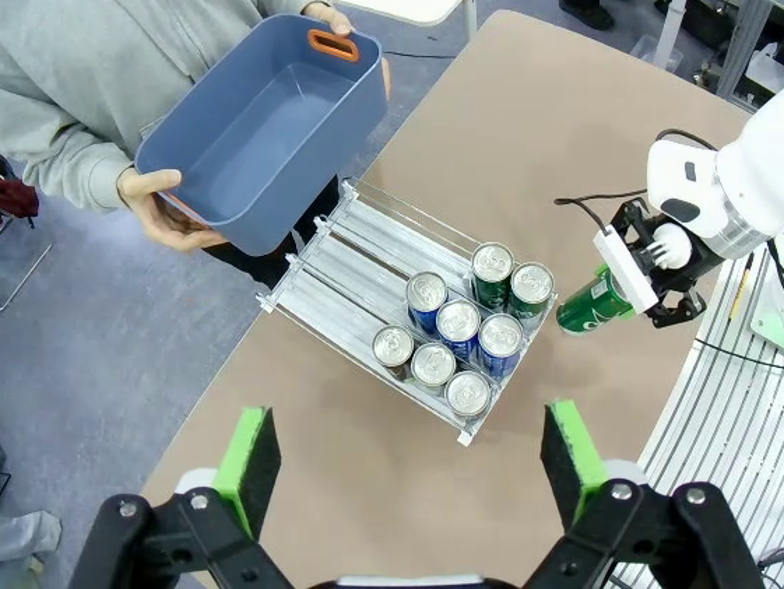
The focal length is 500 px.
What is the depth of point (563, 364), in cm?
67.7
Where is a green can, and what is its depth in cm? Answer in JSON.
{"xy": [491, 260], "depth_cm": 60.2}
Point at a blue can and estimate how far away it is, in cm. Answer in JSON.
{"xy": [457, 316], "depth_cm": 57.8}
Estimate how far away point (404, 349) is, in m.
0.590
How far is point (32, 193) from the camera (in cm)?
188.4
